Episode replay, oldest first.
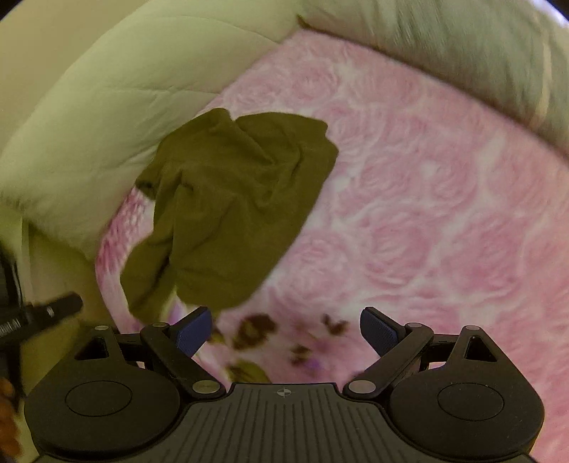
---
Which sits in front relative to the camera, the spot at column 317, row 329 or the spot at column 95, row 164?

spot at column 317, row 329

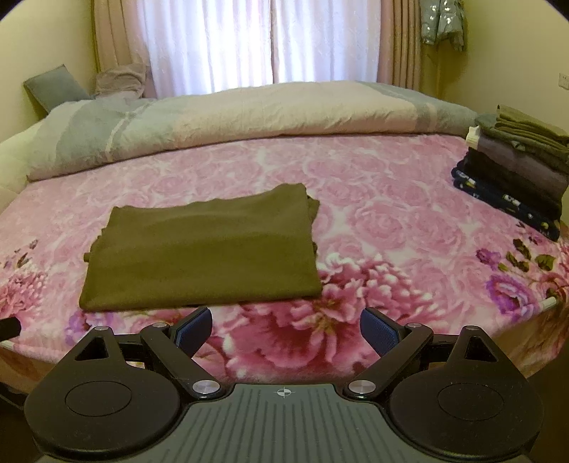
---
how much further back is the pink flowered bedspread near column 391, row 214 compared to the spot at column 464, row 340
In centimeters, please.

38.2

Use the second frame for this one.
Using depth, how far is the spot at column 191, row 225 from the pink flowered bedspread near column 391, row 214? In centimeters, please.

34.4

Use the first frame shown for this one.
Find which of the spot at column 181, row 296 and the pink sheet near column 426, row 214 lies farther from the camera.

spot at column 181, row 296

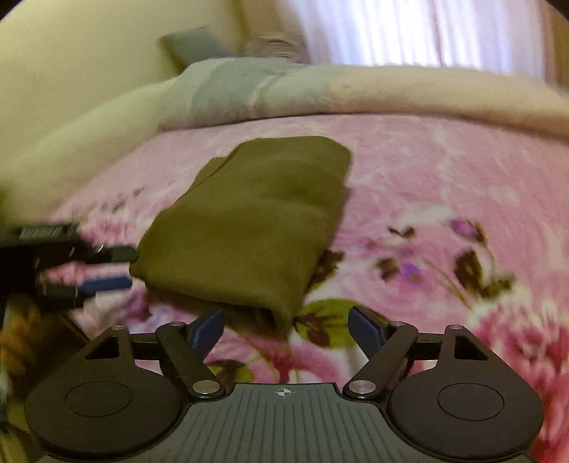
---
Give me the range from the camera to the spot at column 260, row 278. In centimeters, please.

19.3

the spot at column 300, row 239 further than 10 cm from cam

yep

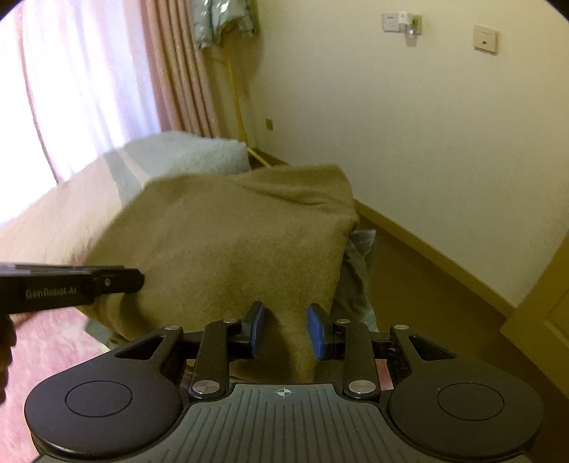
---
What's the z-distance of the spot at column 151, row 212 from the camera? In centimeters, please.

23.5

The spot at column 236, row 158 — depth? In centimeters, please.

75.7

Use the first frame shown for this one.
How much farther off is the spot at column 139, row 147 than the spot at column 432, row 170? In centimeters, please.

17.9

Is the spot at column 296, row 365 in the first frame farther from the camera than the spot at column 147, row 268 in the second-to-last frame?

yep

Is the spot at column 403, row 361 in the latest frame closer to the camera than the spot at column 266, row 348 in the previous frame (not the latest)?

yep

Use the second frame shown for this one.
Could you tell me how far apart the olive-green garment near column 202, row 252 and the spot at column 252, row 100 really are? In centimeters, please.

73.6

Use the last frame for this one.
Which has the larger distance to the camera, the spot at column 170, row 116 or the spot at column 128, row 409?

spot at column 170, row 116

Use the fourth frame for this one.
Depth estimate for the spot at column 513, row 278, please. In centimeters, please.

83.1

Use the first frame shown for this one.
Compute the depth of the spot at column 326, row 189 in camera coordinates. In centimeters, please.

33.7

